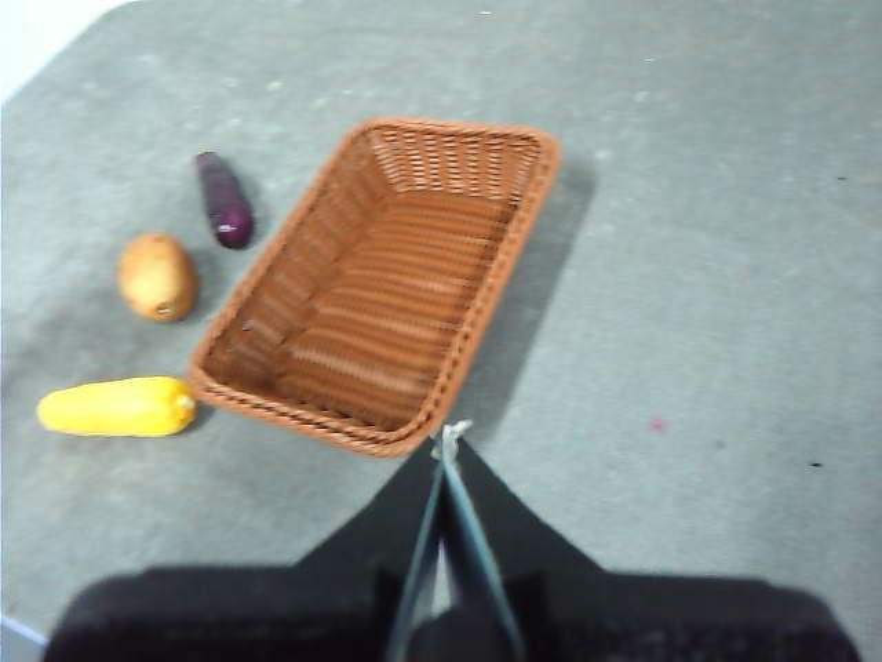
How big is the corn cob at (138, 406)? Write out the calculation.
Real span ≈ 12.5 cm
Edges: (37, 406), (196, 406)
Span in pixels = 196 - 37 = 159 px
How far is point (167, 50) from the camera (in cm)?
81.4
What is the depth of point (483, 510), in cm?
9.5
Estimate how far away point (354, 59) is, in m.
0.714
